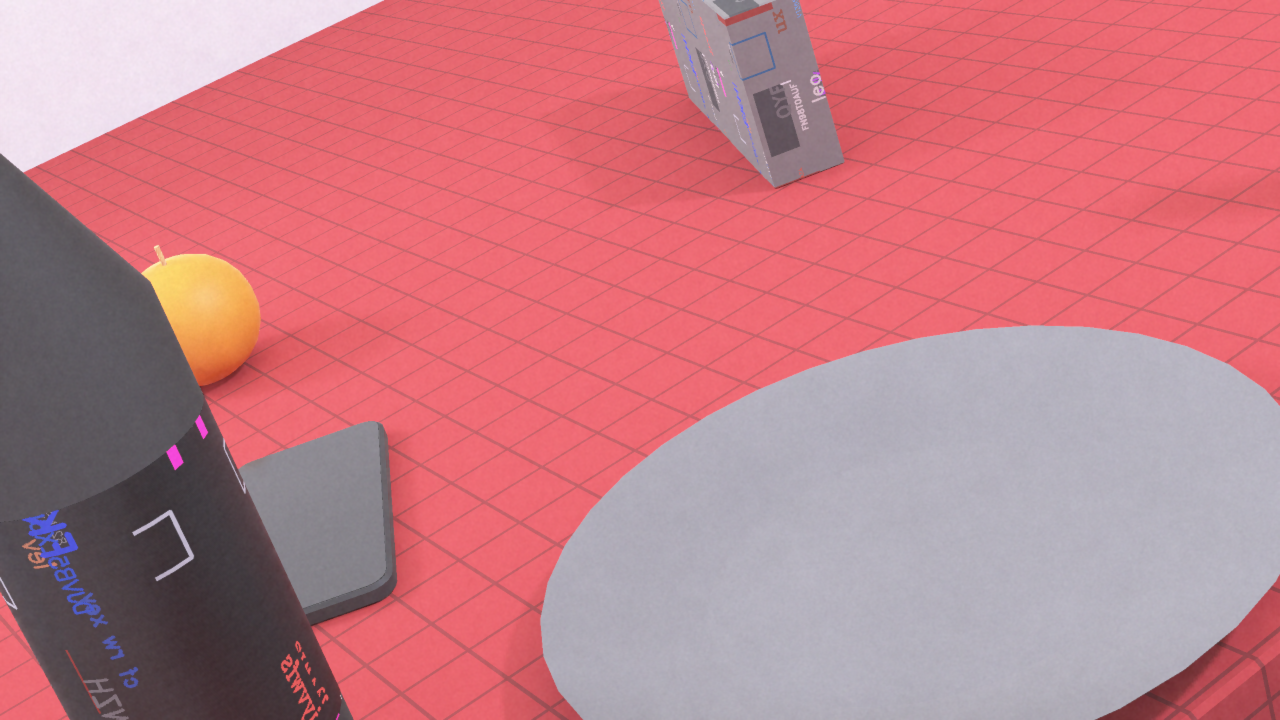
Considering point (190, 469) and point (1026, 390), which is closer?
point (190, 469)

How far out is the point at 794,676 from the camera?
0.613m

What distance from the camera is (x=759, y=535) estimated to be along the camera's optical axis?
69.2 cm

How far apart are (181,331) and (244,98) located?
1.745 feet

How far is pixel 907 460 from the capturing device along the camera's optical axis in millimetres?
706

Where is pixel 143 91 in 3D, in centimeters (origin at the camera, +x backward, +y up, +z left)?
(-148.0, 20.3, 37.5)

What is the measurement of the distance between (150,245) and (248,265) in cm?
11.7

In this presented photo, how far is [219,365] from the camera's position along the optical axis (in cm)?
95.5

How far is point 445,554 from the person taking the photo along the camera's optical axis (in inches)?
29.77

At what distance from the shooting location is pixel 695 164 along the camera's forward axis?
104.0cm

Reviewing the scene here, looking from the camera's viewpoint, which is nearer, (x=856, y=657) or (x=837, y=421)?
(x=856, y=657)

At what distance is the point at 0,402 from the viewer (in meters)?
0.517

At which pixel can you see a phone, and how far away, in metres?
(330, 518), 0.793 metres

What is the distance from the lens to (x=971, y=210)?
88.5cm

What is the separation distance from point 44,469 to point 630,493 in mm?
245

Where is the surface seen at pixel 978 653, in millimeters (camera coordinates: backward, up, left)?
(-595, -89, -103)

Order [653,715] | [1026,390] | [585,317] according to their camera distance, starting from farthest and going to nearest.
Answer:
[585,317], [1026,390], [653,715]

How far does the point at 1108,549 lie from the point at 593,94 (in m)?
0.641
